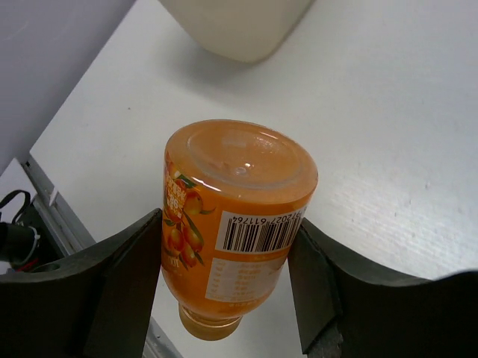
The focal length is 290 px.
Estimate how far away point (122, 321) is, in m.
0.091
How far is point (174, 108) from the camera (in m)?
0.482
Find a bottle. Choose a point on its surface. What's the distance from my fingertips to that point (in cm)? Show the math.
Where the fingertips would meet: pixel (226, 216), depth ~ 14.9 cm
Bottle: pixel (241, 182), depth ~ 10.5 cm
Forward = object depth - fingertip depth = 10.5 - 14.9 = -4.4 cm
Right of the fingertips ~ 0.7 cm
Down from the fingertips ~ -1.7 cm
Distance = sqrt(forward**2 + right**2 + down**2) = sqrt((-4.4)**2 + 0.7**2 + (-1.7)**2) = 4.8 cm
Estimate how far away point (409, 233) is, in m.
0.258
